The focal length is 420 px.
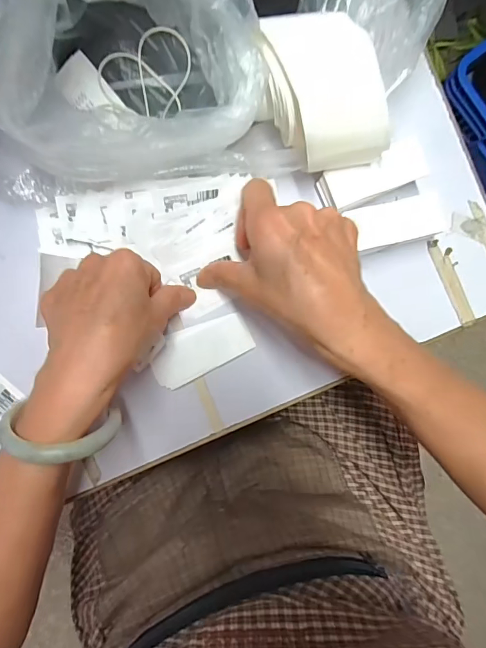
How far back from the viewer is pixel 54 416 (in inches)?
8.93

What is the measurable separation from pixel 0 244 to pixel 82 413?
0.175 meters

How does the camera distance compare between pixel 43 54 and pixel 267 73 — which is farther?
pixel 267 73

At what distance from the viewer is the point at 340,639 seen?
26.9 centimetres

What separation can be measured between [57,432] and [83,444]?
0.64 inches

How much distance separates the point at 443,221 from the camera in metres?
0.362

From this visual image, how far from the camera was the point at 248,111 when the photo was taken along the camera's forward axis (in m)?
0.281

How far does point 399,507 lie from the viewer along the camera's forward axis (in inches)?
15.36

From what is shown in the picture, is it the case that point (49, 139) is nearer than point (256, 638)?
Yes

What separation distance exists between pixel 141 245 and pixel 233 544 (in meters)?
0.241

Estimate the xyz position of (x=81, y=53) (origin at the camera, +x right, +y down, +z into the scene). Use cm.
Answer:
(-11.7, -19.6, 29.3)

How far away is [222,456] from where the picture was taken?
399 millimetres

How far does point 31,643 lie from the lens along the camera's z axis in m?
0.996

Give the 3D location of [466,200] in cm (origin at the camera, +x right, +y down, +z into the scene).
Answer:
(18.4, -10.2, 36.8)

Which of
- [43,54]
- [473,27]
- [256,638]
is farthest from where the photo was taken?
[473,27]

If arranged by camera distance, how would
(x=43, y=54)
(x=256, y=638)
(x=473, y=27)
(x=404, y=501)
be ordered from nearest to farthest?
(x=43, y=54)
(x=256, y=638)
(x=404, y=501)
(x=473, y=27)

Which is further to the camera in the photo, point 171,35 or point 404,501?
point 404,501

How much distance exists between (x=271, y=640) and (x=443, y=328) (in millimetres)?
267

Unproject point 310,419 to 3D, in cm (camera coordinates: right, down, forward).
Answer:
(6.3, 9.1, 40.5)

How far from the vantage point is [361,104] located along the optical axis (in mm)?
287

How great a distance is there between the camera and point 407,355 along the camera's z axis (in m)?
0.269

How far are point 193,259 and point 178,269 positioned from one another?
1.4cm

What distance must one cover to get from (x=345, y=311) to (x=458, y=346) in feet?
3.455
